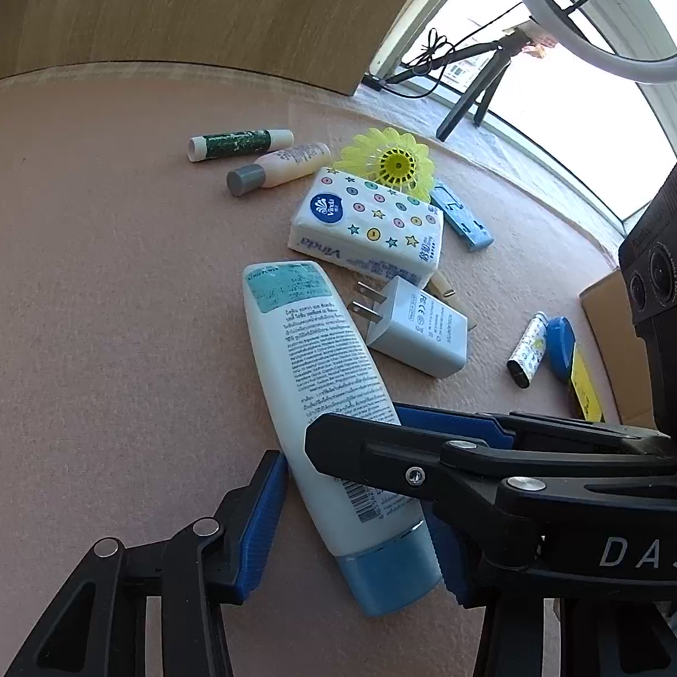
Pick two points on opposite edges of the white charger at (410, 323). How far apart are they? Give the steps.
Real size ≈ 3.7 cm
Endpoints: (395, 358), (425, 292)
Apparent size = √((425 - 395)² + (358 - 292)²) = 72 px
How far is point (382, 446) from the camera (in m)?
0.09
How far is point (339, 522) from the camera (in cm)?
11.0
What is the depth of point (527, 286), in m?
0.28
